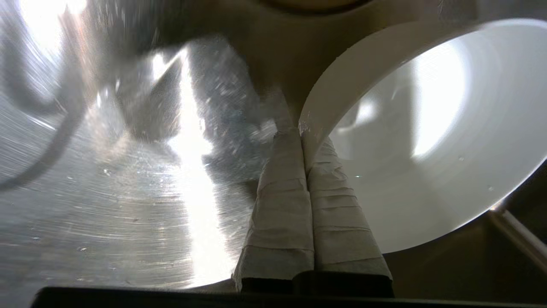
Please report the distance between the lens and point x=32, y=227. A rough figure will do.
16 centimetres
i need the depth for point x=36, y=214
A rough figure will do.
16 centimetres
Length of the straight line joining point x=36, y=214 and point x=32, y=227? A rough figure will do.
1 centimetre
